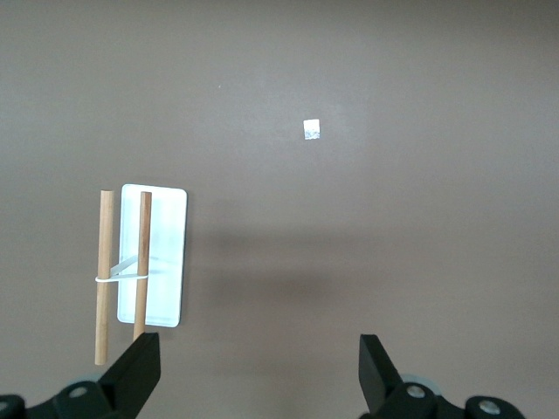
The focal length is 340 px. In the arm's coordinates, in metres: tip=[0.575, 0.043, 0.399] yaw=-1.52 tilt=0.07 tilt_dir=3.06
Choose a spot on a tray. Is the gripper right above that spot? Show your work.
Tray: pixel (167, 262)
Where the gripper would land: (278, 211)
Error right in the image ≈ -0.189 m
Error up in the image ≈ -0.080 m
Image right, in the arm's axes = (cos(yaw), sin(yaw)) = (cos(-1.52), sin(-1.52)) = (0.051, -0.999)
Image up, in the arm's axes = (-sin(yaw), cos(yaw)) = (0.999, 0.051)
Move = error right × image right + error up × image up = -0.189 × (0.051, -0.999) + (-0.080) × (0.999, 0.051) = (-0.090, 0.185) m
New position = tip + move = (0.575, 0.043) + (-0.090, 0.185) = (0.485, 0.228) m
Distance to move = √((-0.090)² + 0.185²) = 0.206 m
Lined up (within 0.02 m)? 0.206 ≥ 0.02, so no
